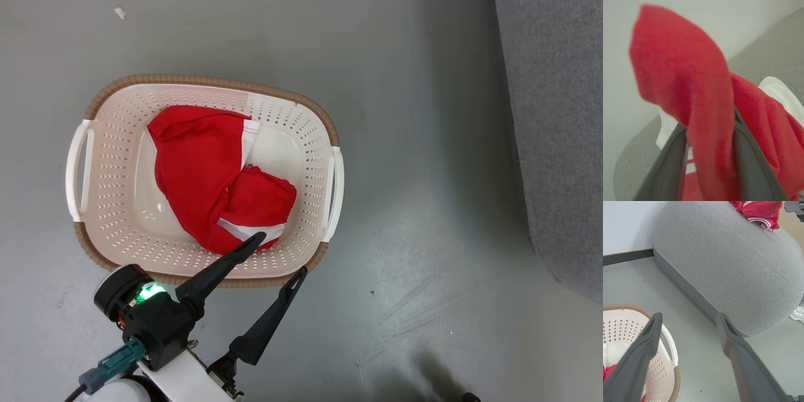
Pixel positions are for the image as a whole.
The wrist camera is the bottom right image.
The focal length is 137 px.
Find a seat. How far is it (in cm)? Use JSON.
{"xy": [731, 265], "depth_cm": 39.3}
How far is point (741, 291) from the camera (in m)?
0.404
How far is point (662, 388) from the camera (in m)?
0.257
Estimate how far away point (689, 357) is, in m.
0.450
